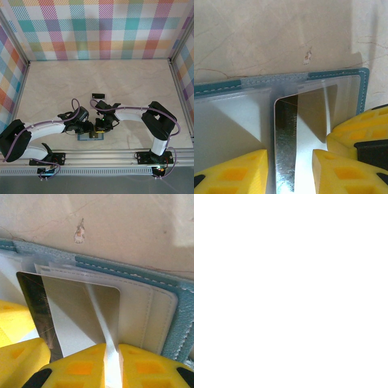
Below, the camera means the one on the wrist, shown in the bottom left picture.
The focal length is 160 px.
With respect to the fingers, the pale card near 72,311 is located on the left.
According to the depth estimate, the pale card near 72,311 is 9.0 cm from the camera.
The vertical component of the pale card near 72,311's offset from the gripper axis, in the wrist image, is 2.2 cm up.
